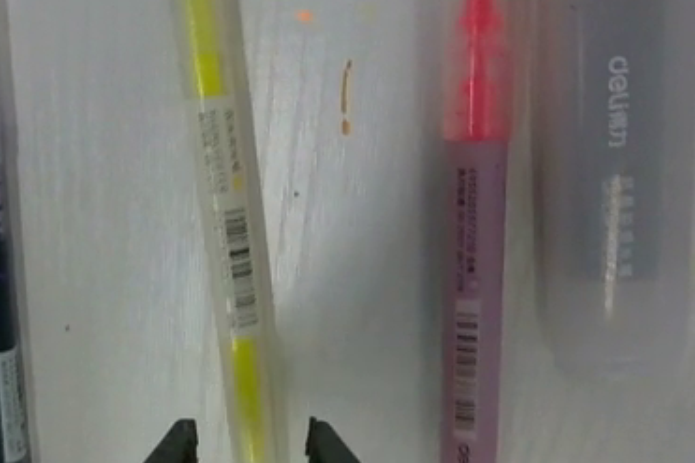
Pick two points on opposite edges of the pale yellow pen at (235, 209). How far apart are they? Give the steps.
Actual size ~ 1.3 cm
Edges: (202, 213), (261, 206)
Apparent size = sqrt((261 - 202)**2 + (213 - 206)**2) = 59 px
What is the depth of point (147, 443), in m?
0.18
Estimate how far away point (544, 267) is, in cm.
13.8
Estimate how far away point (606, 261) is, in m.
0.13
